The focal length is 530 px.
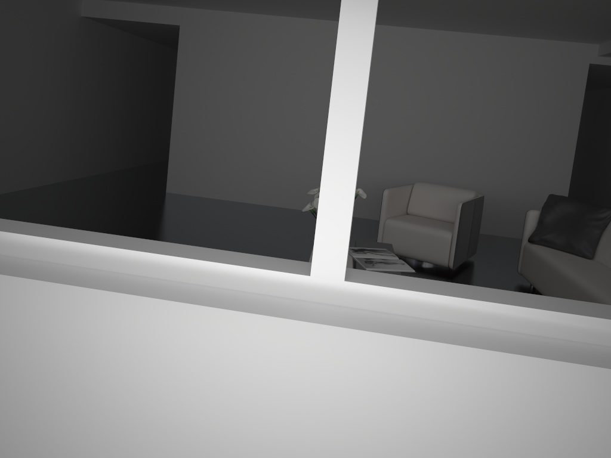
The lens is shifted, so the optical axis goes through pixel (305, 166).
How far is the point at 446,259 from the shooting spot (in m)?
4.70

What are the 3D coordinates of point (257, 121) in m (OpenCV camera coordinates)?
(-0.64, -0.59, 6.98)

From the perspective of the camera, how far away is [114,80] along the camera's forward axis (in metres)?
8.29

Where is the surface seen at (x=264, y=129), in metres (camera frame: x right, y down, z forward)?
(-0.55, -0.48, 6.98)

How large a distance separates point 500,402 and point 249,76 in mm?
5886

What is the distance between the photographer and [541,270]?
4218 mm

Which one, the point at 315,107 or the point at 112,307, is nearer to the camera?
the point at 112,307

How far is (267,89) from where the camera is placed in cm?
693

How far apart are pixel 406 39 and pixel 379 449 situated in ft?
18.8

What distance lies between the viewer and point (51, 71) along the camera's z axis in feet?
21.8

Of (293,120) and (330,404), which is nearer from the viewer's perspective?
(330,404)

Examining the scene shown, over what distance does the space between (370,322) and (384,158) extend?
5.76 meters

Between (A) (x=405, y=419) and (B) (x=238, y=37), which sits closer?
(A) (x=405, y=419)

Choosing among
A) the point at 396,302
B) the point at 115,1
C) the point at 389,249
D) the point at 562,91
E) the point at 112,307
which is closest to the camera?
the point at 396,302

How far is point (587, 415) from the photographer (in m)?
1.49

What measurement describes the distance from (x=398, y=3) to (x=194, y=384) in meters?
4.60

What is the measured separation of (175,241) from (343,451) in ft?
11.5

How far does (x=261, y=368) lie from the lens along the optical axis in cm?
160

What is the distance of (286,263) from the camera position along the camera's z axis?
1.31 m

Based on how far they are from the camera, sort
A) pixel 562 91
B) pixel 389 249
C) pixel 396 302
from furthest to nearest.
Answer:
1. pixel 562 91
2. pixel 389 249
3. pixel 396 302

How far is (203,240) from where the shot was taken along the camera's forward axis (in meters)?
4.98

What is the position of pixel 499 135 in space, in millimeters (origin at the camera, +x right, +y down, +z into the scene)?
(2445, -389, 6614)

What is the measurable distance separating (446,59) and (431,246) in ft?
9.35
